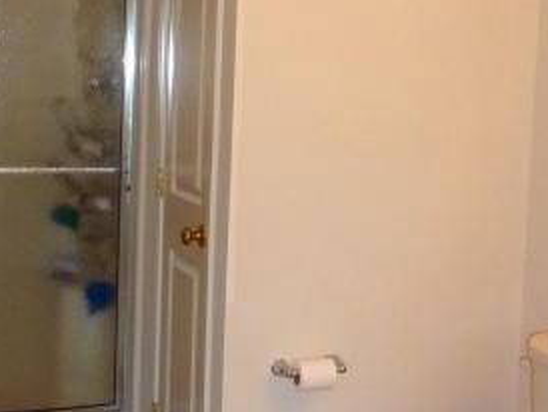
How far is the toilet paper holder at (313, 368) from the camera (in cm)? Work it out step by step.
Edges: (271, 373), (346, 367)
True size ≈ 21.0 cm
Apparent size = sqrt((346 - 271)^2 + (373 - 367)^2) = 75 px
Focal length ≈ 1070 px
Depth = focal length * true size / apparent size = 1070 * 21.0 / 75 = 299.6 cm
